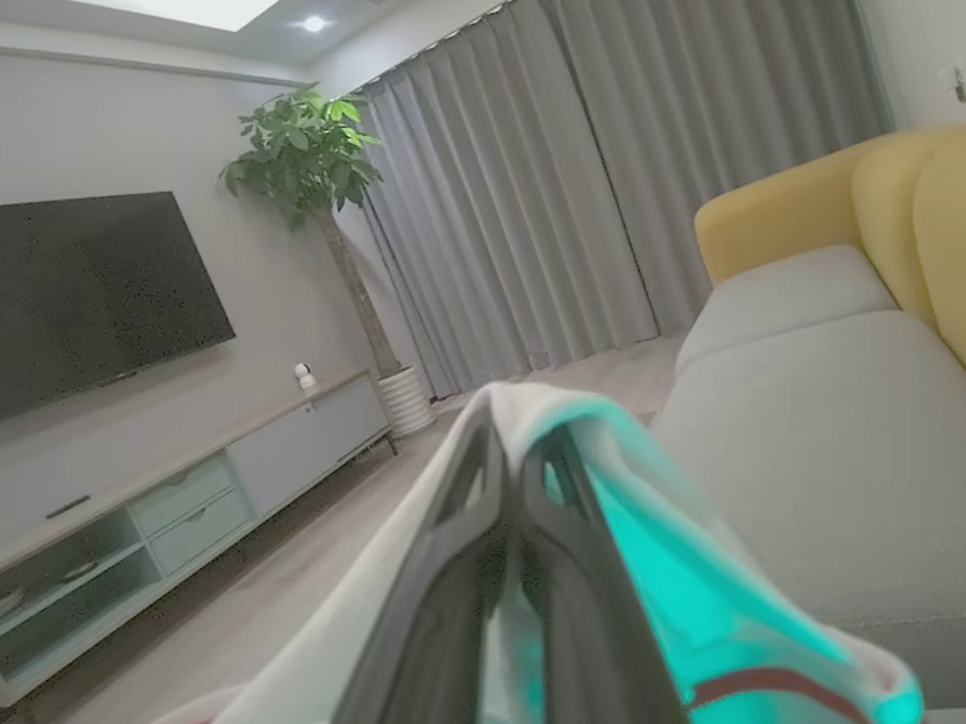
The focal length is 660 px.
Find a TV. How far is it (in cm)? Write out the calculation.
Pixel: (49, 296)
Endpoints: (13, 206), (79, 390)
Size in the image = √((79 − 13)² + (390 − 206)²) = 195 px
Actual size ≈ 73.1 cm
Distance = focal length × actual size / size in the image = 660 × 73.1 / 195 = 247.4 cm
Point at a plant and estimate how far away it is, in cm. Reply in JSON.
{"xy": [304, 167], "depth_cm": 350.8}
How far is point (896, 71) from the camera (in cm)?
275.2
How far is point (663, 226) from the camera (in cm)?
373.4
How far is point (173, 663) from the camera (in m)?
2.01
